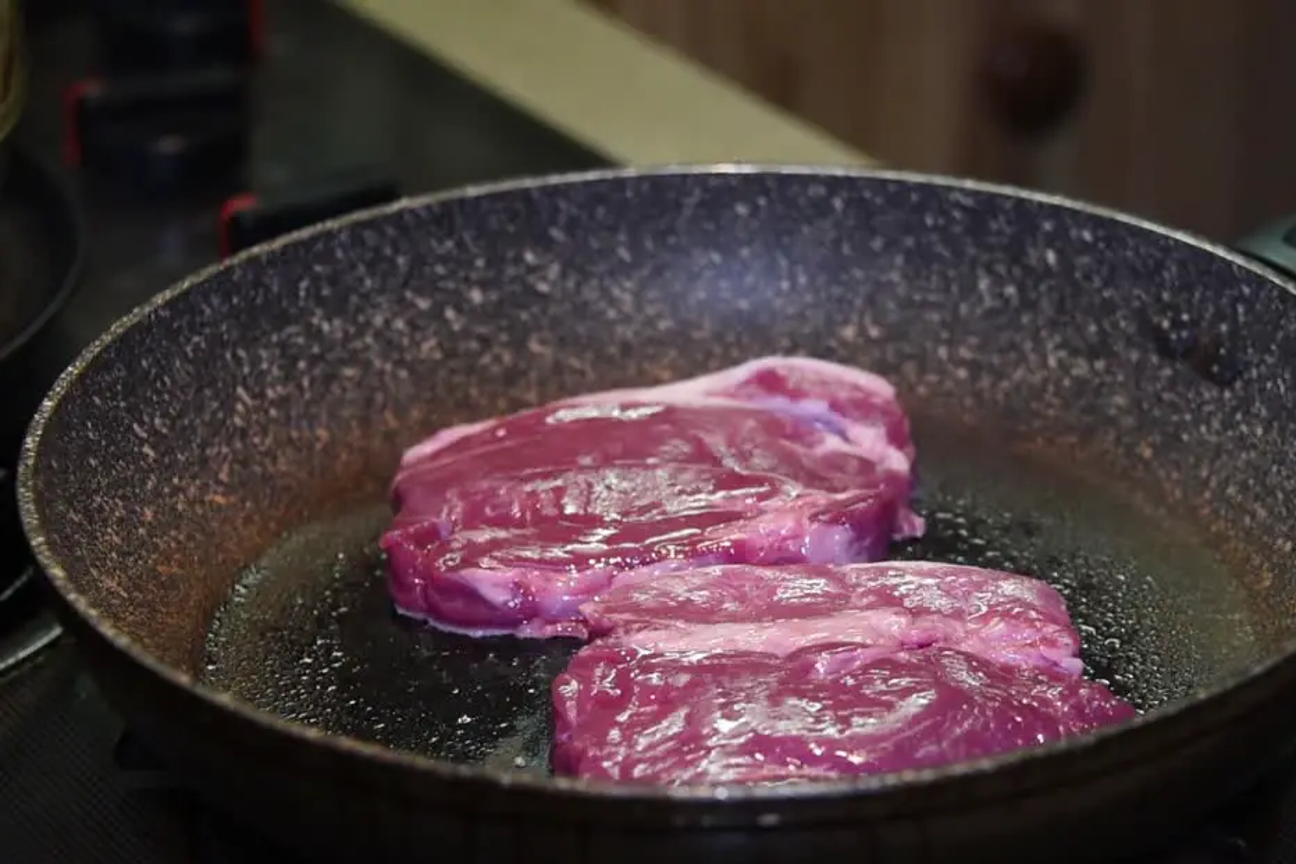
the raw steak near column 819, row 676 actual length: 12.5 centimetres.
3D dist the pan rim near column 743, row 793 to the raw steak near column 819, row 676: 11.5 centimetres.
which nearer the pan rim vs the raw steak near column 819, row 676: The pan rim.
